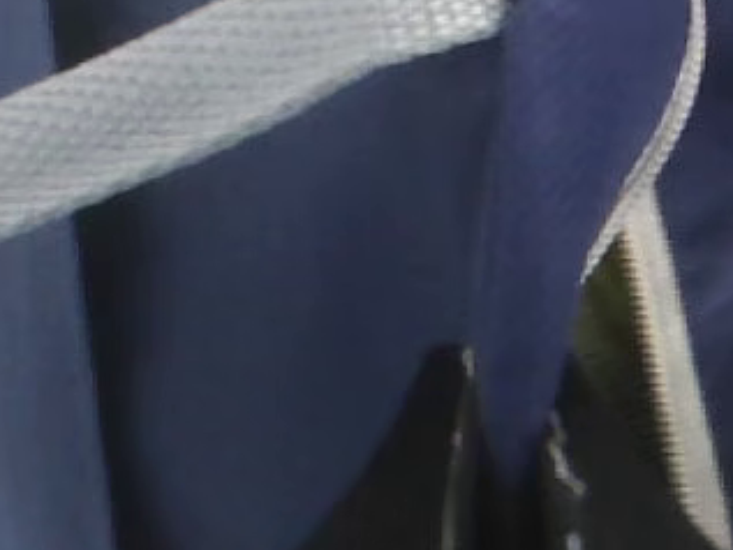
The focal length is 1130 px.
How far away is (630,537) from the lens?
0.083 metres

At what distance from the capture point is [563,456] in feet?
0.308

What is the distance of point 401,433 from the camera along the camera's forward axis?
0.324ft

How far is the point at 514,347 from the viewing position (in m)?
0.102

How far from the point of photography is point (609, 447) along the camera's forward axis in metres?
0.095
